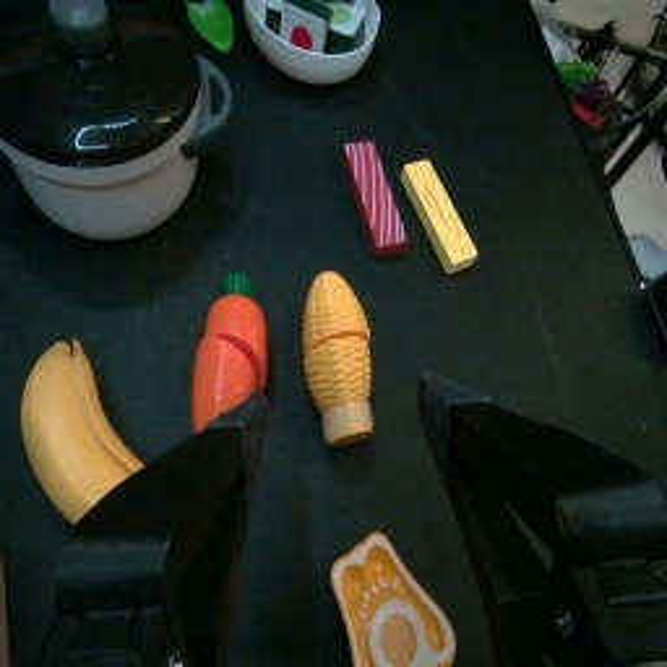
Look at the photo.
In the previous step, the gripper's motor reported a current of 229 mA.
Prompt: Which is closer to the camera if you compare the spot at (x=79, y=506) and the corn cob at pixel (x=340, y=353)?
Response: The spot at (x=79, y=506) is nearer.

Prompt: I'd like the distance from the camera to the spot at (x=584, y=340). Measure in centimeters.
Response: It's roughly 30.9 centimeters from the lens.

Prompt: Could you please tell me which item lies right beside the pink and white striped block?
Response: A yellow block lies right beside it.

Prompt: depth from camera for the spot at (x=425, y=332)
Measure in centimeters.
Response: Approximately 27.8 centimeters.

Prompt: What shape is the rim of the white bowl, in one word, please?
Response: Round

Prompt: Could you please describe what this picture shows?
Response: A black two-fingered gripper is held over a dark table with toy food, a lidded pot and a bowl on it.

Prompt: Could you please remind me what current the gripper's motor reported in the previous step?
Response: 229 mA

